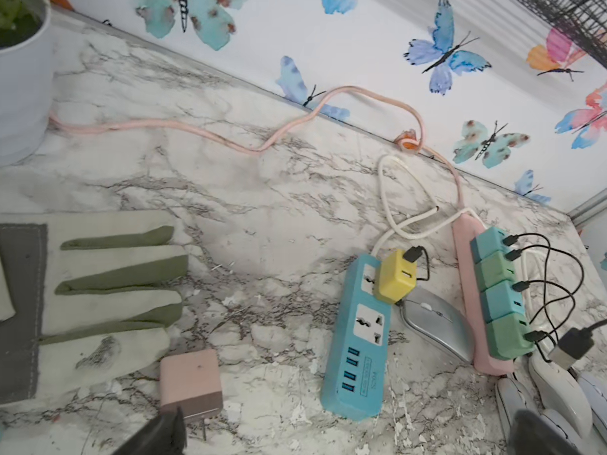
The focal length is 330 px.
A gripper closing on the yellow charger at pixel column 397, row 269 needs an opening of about 4 cm.
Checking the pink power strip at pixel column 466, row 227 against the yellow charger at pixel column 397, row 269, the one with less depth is the yellow charger.
